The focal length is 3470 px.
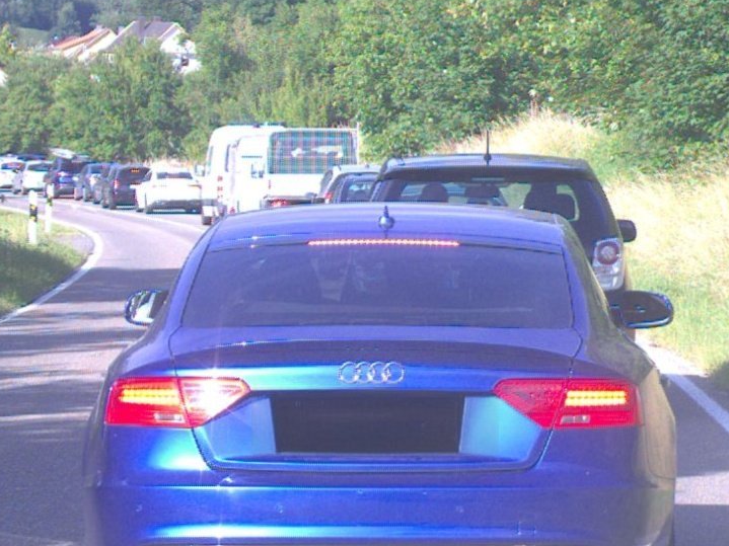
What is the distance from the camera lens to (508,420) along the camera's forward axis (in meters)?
9.89

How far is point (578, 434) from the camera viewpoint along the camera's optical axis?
389 inches

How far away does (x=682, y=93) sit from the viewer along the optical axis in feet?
207

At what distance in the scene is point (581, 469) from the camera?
9874 millimetres

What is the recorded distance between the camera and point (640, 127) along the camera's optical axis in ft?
228

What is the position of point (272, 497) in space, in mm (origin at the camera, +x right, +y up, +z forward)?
(-261, -632, 9865)

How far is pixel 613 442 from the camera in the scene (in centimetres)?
994

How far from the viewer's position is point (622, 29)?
6804 cm

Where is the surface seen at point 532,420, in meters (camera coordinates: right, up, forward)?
(0.48, -0.42, 9.86)

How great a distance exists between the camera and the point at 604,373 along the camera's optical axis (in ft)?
32.5

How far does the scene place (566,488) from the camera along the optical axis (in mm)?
9877

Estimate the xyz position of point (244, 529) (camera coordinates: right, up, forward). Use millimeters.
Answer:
(-338, -718, 9830)
